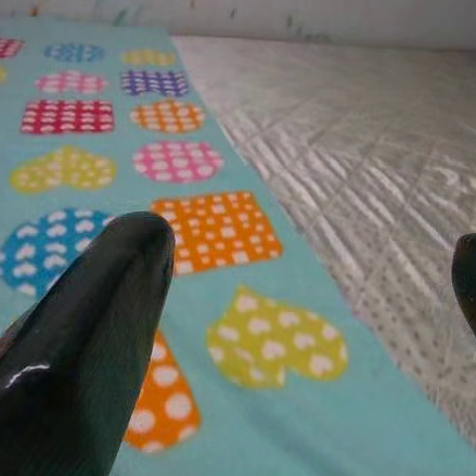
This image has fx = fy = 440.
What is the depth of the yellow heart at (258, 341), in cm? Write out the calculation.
Physical span ≈ 12.1 cm
Edges: (213, 325), (342, 373)
Span in pixels = √((342 − 213)² + (373 − 325)²) = 138 px
Distance from the camera = focal length × physical span / span in pixels = 440 × 12.1 / 138 = 38.6 cm
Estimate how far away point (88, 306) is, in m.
0.064
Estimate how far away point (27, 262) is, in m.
0.423
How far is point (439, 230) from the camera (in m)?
0.584
